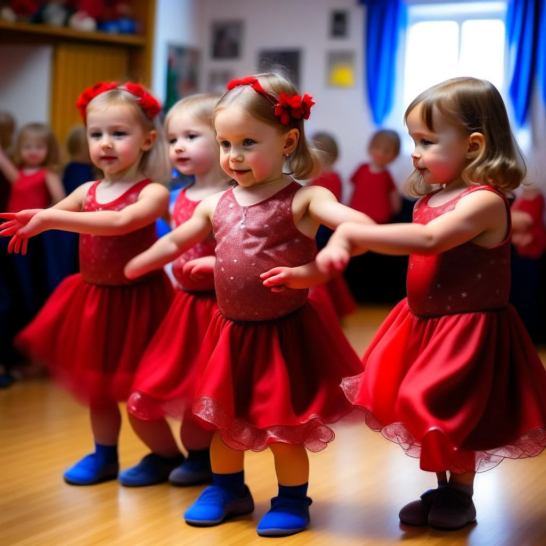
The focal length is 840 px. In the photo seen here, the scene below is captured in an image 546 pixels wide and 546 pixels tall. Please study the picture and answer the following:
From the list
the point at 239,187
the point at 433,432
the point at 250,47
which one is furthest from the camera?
the point at 250,47

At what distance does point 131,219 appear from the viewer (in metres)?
2.41

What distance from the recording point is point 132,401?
2.32 metres

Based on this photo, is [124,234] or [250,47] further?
[250,47]

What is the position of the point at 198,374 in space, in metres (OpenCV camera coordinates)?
(-0.21, 0.28, 2.30)

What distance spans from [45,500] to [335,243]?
3.81 feet

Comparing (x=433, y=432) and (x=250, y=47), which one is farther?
(x=250, y=47)

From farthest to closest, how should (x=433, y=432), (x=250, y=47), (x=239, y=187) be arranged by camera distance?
(x=250, y=47) > (x=239, y=187) > (x=433, y=432)

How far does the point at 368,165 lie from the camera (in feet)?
23.3

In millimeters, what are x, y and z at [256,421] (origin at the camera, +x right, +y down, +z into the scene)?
(-41, 365, 2061)

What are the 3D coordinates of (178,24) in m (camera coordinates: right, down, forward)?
(-0.86, -2.27, 7.65)

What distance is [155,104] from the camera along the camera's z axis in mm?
2604

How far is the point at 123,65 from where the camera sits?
22.6 ft

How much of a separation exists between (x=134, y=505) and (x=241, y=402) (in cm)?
49

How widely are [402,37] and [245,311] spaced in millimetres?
5935

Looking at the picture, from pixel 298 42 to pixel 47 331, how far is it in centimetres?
588

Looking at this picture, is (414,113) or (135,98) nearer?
(414,113)

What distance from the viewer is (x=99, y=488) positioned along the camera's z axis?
97.3 inches

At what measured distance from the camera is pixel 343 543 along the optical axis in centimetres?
203

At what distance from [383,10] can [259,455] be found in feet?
18.4

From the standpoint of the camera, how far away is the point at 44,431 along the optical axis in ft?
10.0

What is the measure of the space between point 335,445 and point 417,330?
3.37ft

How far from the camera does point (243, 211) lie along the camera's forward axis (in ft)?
7.01
